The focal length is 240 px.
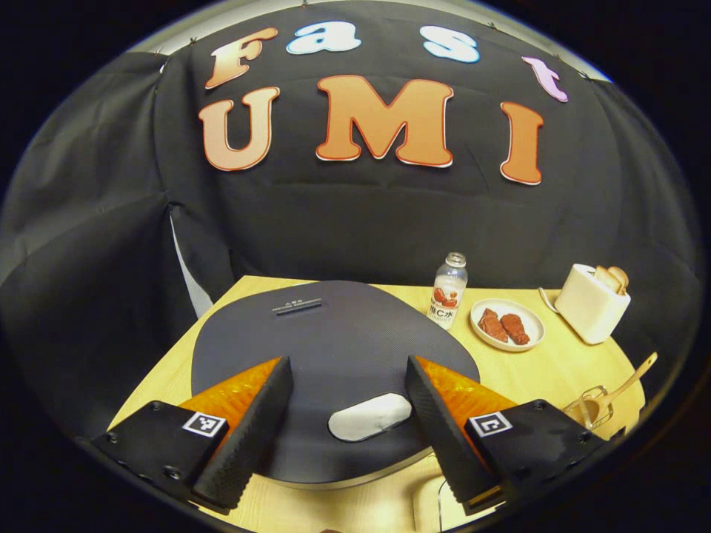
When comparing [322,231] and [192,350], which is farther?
[322,231]

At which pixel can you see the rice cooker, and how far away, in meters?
(330, 348), 0.168 meters

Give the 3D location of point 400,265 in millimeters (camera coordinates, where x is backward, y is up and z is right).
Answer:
(-655, 4, 126)

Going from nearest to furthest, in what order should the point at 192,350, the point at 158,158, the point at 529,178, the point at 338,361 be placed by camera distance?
1. the point at 338,361
2. the point at 192,350
3. the point at 529,178
4. the point at 158,158

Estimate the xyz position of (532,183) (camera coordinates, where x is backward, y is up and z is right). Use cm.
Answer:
(-50.8, 27.3, 51.7)

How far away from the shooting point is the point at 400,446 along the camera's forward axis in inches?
3.62

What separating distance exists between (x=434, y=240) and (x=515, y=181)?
32.0cm

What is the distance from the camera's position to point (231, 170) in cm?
59.5

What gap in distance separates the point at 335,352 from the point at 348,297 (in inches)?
3.00

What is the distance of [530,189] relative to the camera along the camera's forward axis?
516 millimetres

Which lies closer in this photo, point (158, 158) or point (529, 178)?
point (529, 178)

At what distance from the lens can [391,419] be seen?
110 millimetres

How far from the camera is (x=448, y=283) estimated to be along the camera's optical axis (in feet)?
1.24

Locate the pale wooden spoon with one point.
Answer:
[628,383]

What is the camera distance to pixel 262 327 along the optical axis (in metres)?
0.19

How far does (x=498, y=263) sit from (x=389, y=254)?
1.114 ft

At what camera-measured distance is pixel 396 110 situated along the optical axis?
1.518ft

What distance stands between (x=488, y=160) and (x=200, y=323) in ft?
2.90

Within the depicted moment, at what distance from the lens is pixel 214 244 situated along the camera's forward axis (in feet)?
2.57
